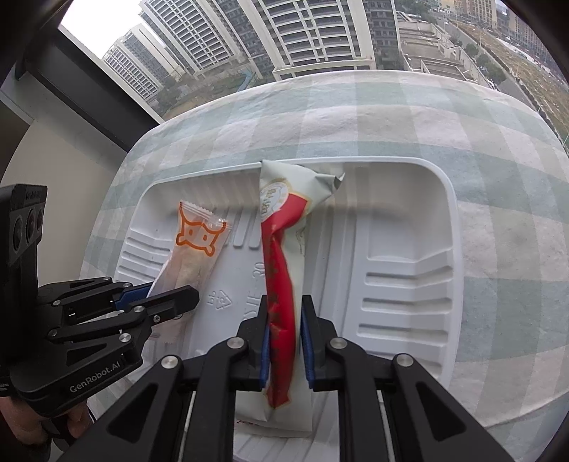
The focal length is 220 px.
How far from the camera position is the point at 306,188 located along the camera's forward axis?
11.3cm

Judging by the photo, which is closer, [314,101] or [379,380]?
[379,380]

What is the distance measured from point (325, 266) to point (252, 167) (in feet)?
0.28

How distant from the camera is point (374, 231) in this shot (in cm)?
14.0

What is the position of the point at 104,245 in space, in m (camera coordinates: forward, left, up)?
(0.283, 0.316, 0.001)

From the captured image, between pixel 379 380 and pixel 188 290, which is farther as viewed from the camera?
pixel 188 290

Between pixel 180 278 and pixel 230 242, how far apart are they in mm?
51

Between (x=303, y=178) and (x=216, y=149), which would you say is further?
(x=216, y=149)

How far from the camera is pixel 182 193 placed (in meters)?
0.20

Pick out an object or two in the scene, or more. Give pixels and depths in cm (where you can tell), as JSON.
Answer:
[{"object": "pale wall", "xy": [53, 156]}, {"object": "white ribbed plastic tray", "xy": [409, 269], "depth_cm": 12.2}]

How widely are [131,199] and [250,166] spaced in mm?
265

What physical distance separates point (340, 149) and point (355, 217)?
0.229 ft

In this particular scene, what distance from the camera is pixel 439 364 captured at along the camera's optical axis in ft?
0.24

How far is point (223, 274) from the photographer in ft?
0.56

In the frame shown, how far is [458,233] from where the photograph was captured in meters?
0.09

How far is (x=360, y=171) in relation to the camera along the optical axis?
12.3cm

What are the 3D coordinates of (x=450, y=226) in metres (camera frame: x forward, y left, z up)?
(0.090, -0.086, 0.010)

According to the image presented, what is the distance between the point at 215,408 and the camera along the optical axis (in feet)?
0.15
